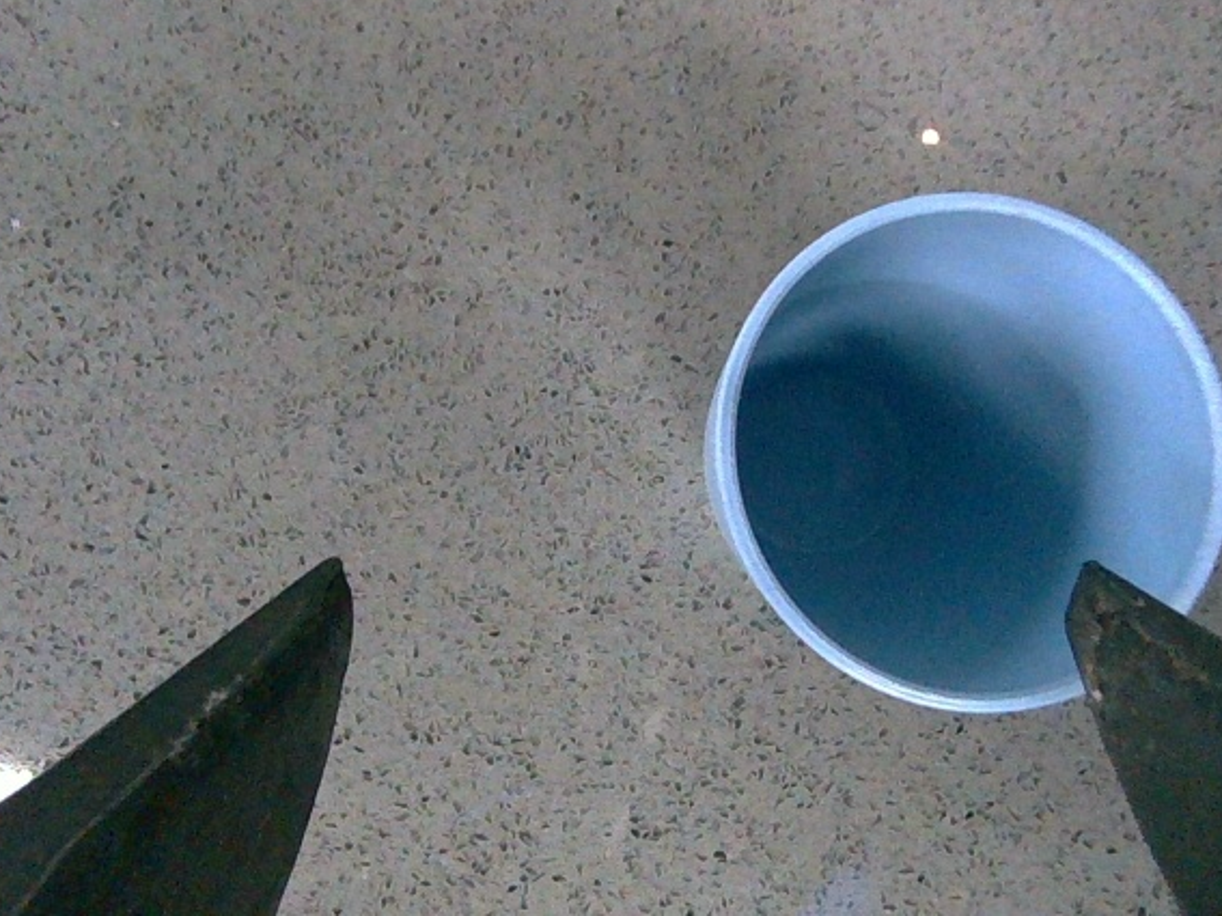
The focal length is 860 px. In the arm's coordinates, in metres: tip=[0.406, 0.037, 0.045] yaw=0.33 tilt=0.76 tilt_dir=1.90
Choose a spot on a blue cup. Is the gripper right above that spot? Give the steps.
Blue cup: pixel (970, 404)
Going straight down, the gripper lands at: (648, 609)
Gap right in the image: about 0.071 m
Gap up in the image: about 0.046 m
Image right, in the arm's axes = (cos(yaw), sin(yaw)) = (cos(0.33), sin(0.33)) = (0.946, 0.324)
Image up, in the arm's axes = (-sin(yaw), cos(yaw)) = (-0.324, 0.946)
Move = gap right * image right + gap up * image up = 0.071 * (0.946, 0.324) + 0.046 * (-0.324, 0.946) = (0.052, 0.067) m
New position = tip + move = (0.406, 0.037) + (0.052, 0.067) = (0.458, 0.104) m
Length of the move = sqrt(0.052^2 + 0.067^2) = 0.085 m
Lined up (within 0.02 m)? 0.085 >= 0.02, so no
